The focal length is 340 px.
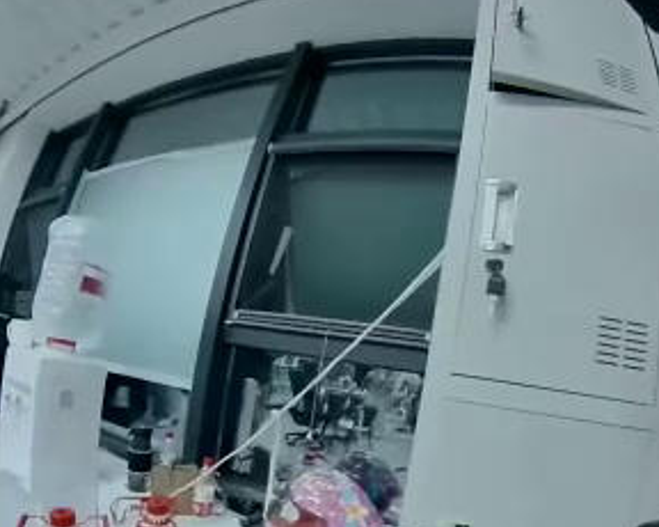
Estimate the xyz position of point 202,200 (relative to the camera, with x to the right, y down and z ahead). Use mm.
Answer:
(-636, -330, 1811)

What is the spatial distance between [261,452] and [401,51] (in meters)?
1.99

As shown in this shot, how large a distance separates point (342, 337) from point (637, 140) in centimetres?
98.5

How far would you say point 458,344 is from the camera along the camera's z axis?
0.38m

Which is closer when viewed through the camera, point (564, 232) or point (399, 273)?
point (564, 232)

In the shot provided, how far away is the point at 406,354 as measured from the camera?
1.08 metres

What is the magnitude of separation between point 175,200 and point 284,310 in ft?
3.09

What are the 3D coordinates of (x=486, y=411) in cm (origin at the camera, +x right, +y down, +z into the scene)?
(17.8, 16.4, 34.0)

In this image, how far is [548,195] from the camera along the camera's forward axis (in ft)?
1.37

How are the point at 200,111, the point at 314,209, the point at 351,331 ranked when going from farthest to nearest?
the point at 200,111, the point at 314,209, the point at 351,331

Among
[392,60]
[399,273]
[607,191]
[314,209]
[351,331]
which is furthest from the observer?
[392,60]

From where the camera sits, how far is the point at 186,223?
1.80 meters

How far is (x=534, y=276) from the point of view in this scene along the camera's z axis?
38.4 centimetres

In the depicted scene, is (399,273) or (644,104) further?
(399,273)

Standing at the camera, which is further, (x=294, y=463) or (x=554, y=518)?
(x=294, y=463)

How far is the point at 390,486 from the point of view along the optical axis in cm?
107.3

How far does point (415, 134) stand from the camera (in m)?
1.36

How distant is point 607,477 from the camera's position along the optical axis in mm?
255

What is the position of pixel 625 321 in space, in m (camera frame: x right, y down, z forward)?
(0.352, 0.048, 0.319)

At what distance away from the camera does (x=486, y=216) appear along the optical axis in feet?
1.43

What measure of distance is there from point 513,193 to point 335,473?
34.98 inches

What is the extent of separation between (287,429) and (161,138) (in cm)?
198.1

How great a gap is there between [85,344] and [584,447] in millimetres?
1484
